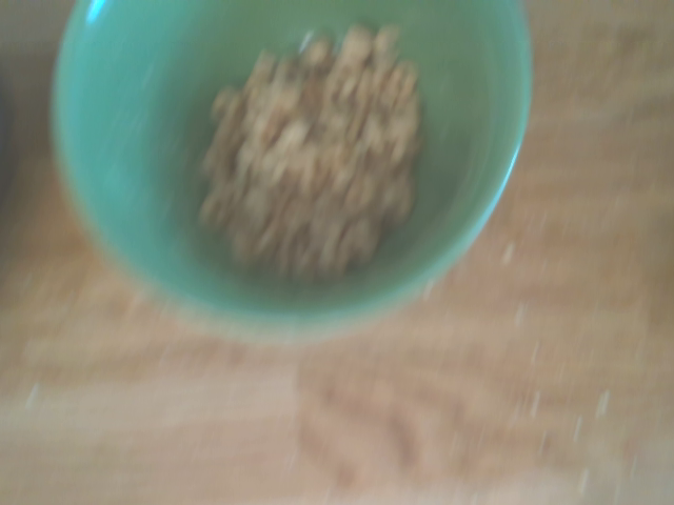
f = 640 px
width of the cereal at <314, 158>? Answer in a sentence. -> For the cereal at <314, 158>, the width is 8.3cm.
